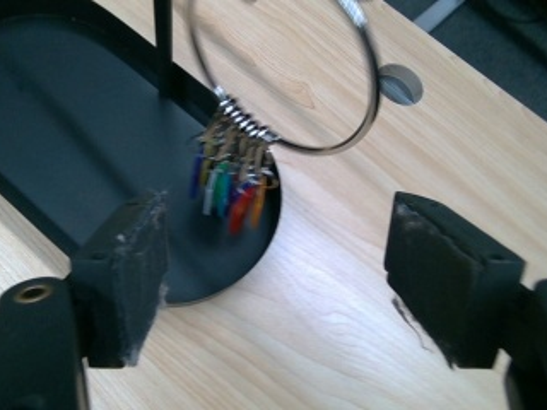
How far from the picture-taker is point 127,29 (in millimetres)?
302

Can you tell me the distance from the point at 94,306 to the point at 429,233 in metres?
0.070

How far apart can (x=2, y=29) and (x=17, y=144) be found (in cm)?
10.8

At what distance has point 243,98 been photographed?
0.329 meters

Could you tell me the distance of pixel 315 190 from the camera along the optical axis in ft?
1.025

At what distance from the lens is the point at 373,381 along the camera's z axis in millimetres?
269

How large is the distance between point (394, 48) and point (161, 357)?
1.201 feet

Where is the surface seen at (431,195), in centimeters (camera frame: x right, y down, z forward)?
(13.9, -0.8, 34.0)

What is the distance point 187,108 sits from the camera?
0.306 metres

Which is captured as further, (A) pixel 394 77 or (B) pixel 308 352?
(A) pixel 394 77

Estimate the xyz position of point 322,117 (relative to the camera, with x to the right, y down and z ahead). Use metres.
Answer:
(0.044, -0.080, 0.342)

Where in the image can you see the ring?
[364,110]

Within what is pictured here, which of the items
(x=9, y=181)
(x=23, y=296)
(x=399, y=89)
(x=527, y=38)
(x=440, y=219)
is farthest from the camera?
(x=527, y=38)

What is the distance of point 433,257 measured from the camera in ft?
0.269

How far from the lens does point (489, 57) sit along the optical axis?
1386 mm

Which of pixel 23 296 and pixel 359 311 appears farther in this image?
pixel 359 311

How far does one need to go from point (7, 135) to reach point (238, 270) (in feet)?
0.657

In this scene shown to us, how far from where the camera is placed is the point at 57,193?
0.258 metres
